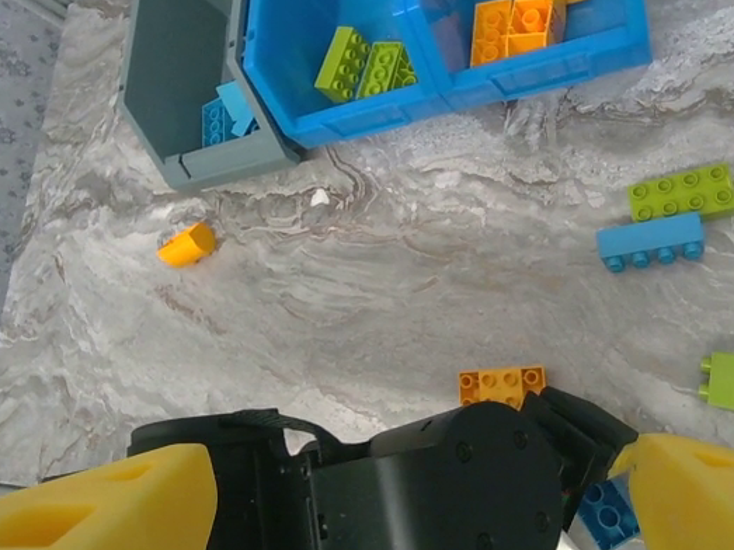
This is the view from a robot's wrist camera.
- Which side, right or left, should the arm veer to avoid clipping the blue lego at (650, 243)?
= left
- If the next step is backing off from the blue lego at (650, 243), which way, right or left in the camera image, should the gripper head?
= left
